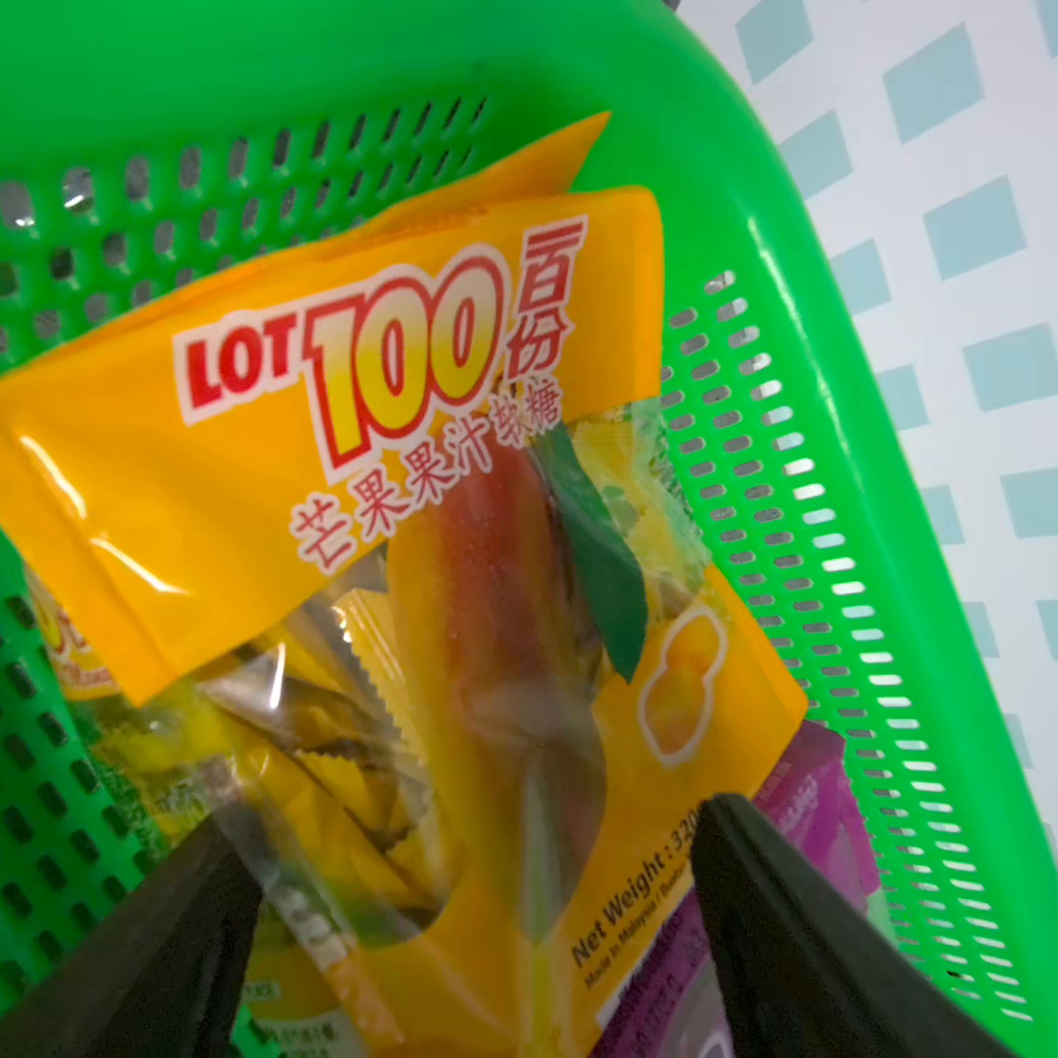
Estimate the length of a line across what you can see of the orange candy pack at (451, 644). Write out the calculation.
True size ≈ 14.6 cm
Edges: (265, 257), (618, 991)
Size in the image = √((618 − 265)² + (991 − 257)²) = 814 px
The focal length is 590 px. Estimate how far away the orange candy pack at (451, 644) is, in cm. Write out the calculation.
Distance from the camera = focal length × true size ÷ size in the image = 590 × 14.6 ÷ 814 = 10.6 cm
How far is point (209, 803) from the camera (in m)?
0.088
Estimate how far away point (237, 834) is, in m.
0.088
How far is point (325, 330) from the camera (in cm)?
10.0
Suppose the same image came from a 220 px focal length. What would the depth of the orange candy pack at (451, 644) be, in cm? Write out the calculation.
Distance from the camera = focal length × true size ÷ size in the image = 220 × 14.6 ÷ 814 = 3.9 cm
